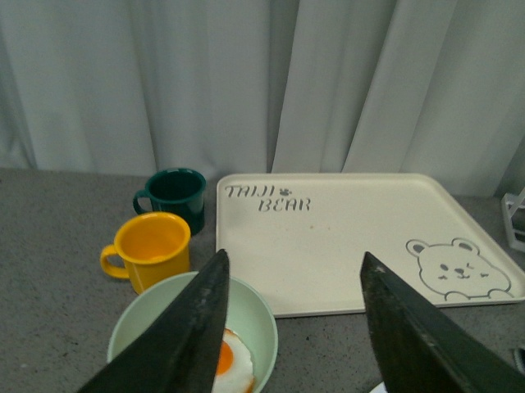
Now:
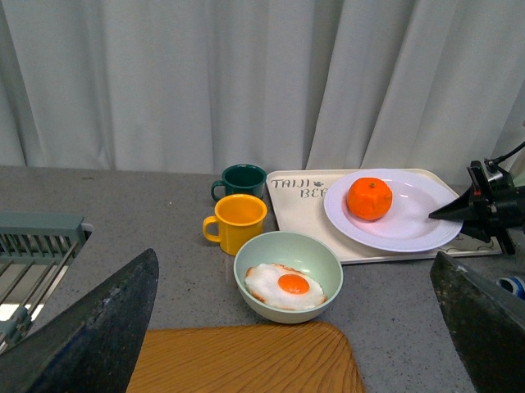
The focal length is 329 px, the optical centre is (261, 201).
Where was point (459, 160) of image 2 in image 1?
[469, 165]
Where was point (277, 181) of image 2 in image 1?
[233, 187]
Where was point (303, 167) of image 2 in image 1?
[269, 169]
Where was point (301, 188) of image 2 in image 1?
[262, 198]
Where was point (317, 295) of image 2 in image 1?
[242, 377]
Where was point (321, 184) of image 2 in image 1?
[289, 193]
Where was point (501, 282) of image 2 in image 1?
[523, 350]
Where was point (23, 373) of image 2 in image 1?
on the gripper
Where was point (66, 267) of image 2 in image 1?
out of view
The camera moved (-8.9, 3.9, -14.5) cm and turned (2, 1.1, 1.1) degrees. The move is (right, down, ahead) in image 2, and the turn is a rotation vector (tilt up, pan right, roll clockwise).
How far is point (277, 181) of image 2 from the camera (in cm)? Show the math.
Match in image 1: (233, 187)
Lens distortion: small
Corrected for the turn = (233, 187) rotated by (-2, -1.1, -1.1) degrees = (226, 199)
Parallax in x = 226 - 277 = -51 px
Pixels from centre = 226 - 261 = -35 px
Depth = (focal length · move right - pixels from centre · move ahead) / parallax = (329 · (-8.9) - (-35) · (-14.5)) / (-51) = (-2928.1 - 507.5) / (-51) = -3435.6 / (-51) = 67.4 cm
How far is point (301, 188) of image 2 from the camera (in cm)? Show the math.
Match in image 1: (262, 198)
Lens distortion: small
Corrected for the turn = (262, 198) rotated by (-2, -1.1, -1.1) degrees = (256, 210)
Parallax in x = 256 - 301 = -45 px
Pixels from centre = 256 - 261 = -5 px
Depth = (focal length · move right - pixels from centre · move ahead) / parallax = (329 · (-8.9) - (-5) · (-14.5)) / (-45) = (-2928.1 - 72.5) / (-45) = -3000.6 / (-45) = 66.7 cm
